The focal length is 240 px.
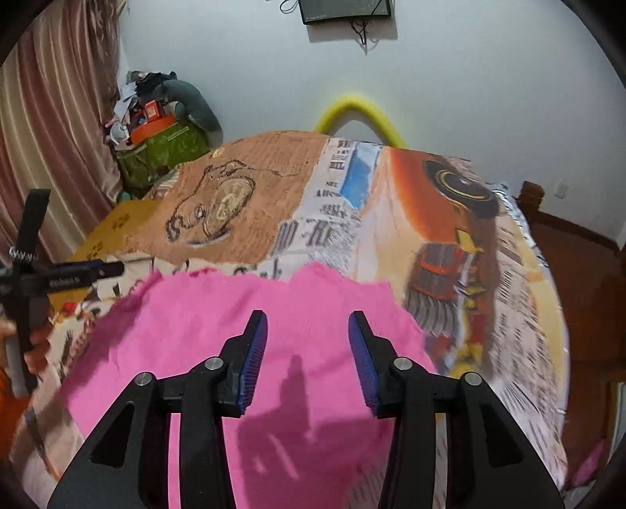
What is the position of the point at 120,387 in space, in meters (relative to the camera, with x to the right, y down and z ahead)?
(-0.177, 0.121, 0.156)

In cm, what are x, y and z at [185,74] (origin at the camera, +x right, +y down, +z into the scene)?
(-77.7, -120.4, 106.9)

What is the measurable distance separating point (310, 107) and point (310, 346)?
49.30 inches

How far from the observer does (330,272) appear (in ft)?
0.686

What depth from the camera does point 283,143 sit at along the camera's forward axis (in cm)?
52.7

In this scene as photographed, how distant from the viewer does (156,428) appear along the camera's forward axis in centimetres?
4.9

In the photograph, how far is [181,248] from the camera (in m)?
0.427

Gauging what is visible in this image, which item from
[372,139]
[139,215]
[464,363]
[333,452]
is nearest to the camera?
[333,452]

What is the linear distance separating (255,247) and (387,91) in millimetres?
1051

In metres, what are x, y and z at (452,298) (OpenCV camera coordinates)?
(0.150, 0.039, 0.211)

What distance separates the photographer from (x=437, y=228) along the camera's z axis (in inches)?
11.96

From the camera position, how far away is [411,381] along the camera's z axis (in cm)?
6.4

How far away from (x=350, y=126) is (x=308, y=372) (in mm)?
1227

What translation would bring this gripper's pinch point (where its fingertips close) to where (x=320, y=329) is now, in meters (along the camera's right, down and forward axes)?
(0.010, 0.017, 0.052)

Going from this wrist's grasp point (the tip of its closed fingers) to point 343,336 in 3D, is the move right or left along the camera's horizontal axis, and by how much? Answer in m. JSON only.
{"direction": "right", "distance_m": 0.027}

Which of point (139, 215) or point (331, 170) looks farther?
point (139, 215)

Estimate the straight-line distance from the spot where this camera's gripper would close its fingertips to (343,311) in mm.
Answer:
61

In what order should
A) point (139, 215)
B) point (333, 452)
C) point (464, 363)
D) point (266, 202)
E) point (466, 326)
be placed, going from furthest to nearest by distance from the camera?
point (139, 215)
point (266, 202)
point (466, 326)
point (464, 363)
point (333, 452)

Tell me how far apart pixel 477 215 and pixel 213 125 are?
5.045 feet

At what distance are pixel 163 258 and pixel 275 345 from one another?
35.0 cm

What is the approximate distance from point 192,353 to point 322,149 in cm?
45.2

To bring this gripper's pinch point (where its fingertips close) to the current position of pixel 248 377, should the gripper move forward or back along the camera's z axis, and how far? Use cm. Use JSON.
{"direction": "back", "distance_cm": 5.3}

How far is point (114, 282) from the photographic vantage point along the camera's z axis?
379 millimetres

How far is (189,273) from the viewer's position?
29.0 centimetres

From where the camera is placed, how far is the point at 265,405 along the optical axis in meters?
0.143

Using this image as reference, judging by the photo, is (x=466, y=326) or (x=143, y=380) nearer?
(x=143, y=380)

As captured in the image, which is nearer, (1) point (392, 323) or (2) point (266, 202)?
(1) point (392, 323)
